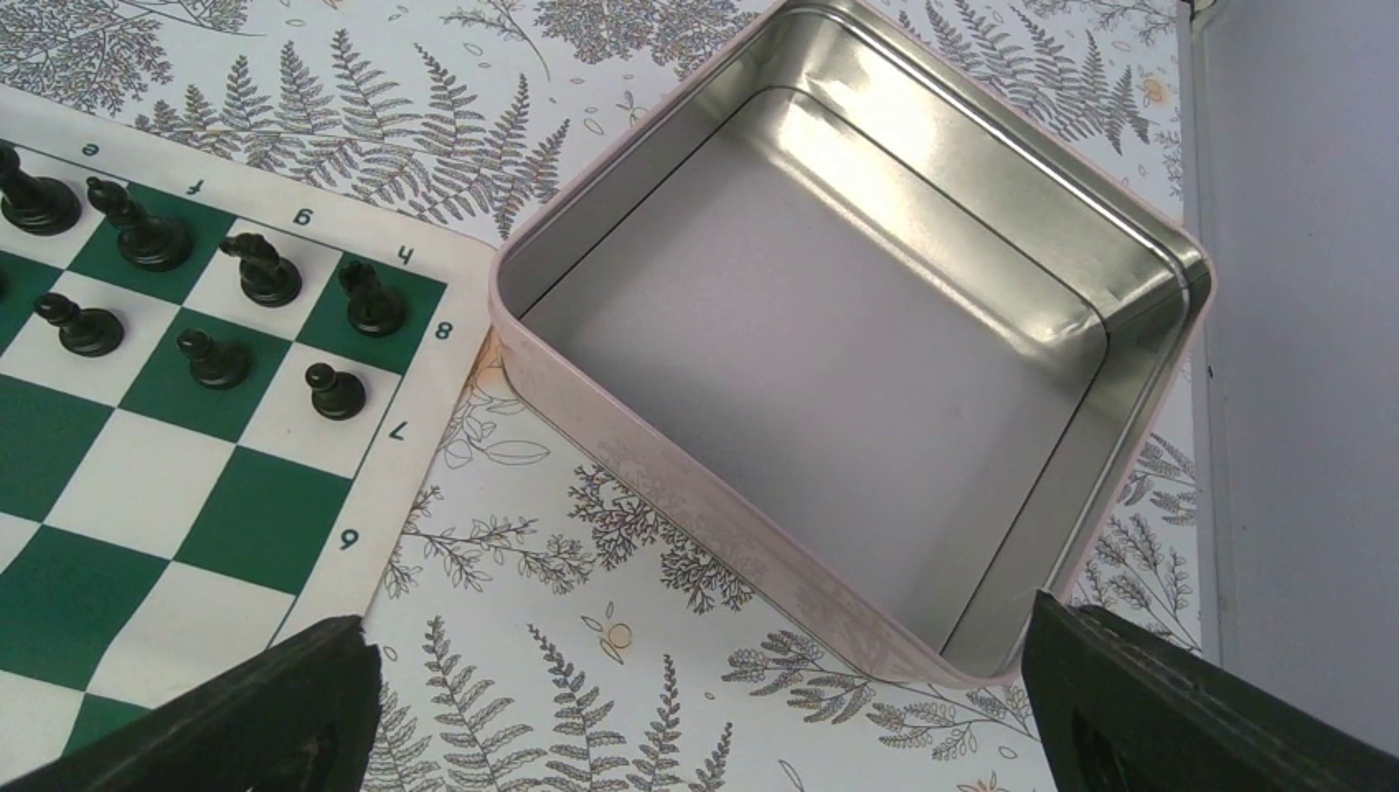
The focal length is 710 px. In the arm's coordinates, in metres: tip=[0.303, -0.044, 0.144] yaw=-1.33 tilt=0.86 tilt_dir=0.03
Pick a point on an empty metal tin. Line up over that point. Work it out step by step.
Empty metal tin: at (660, 438)
Spot straight below the gripper: (623, 675)
Offset right in the picture ~ 0.002 m
Offset up in the picture ~ 0.059 m
Picture right, in the arm's axes = (cos(yaw), sin(yaw)) = (cos(-1.33), sin(-1.33)) = (0.238, -0.971)
Picture up, in the arm's axes = (-sin(yaw), cos(yaw)) = (0.971, 0.238)
Move = offset right * picture right + offset up * picture up = 0.002 * (0.238, -0.971) + 0.059 * (0.971, 0.238) = (0.058, 0.012) m
Target = tip + move = (0.303, -0.044) + (0.058, 0.012) = (0.361, -0.032) m
Length of the move = sqrt(0.058**2 + 0.012**2) = 0.059 m
Lined up before the move (within 0.02 m)? 0.059 >= 0.02, so no
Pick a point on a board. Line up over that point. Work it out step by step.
Board: at (99, 479)
Spot straight below the gripper: (623, 675)
Offset right in the picture ~ -0.158 m
Offset up in the picture ~ 0.053 m
Picture right, in the arm's axes = (cos(yaw), sin(yaw)) = (cos(-1.33), sin(-1.33)) = (0.238, -0.971)
Picture up, in the arm's axes = (-sin(yaw), cos(yaw)) = (0.971, 0.238)
Move = offset right * picture right + offset up * picture up = -0.158 * (0.238, -0.971) + 0.053 * (0.971, 0.238) = (0.014, 0.166) m
Target = tip + move = (0.303, -0.044) + (0.014, 0.166) = (0.317, 0.122) m
Length of the move = sqrt(0.014**2 + 0.166**2) = 0.167 m
Lined up before the move (within 0.02 m)? 0.167 >= 0.02, so no
